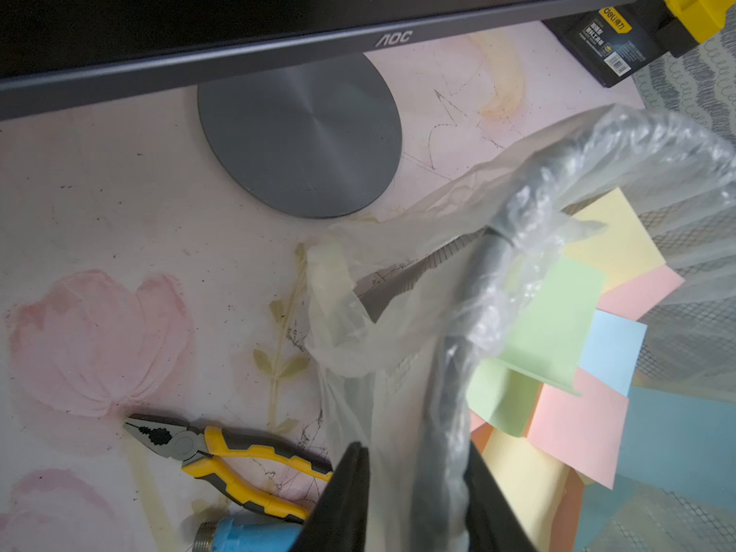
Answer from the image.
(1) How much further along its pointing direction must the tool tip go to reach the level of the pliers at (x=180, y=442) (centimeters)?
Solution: 10.5 centimeters.
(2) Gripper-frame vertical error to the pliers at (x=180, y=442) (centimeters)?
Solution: Down by 12.9 centimeters.
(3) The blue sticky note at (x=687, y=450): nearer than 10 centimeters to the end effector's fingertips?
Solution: No.
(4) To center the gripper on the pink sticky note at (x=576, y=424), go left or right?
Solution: Right.
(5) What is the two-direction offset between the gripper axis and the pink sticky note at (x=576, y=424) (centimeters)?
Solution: Right by 9.4 centimeters, down by 6.3 centimeters.
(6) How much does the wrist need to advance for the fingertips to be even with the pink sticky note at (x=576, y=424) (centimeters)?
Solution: 6.4 centimeters.
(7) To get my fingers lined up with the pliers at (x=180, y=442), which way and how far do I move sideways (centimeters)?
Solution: Left by 17.7 centimeters.
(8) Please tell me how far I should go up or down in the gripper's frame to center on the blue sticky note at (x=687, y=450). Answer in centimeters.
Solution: Down by 8.4 centimeters.
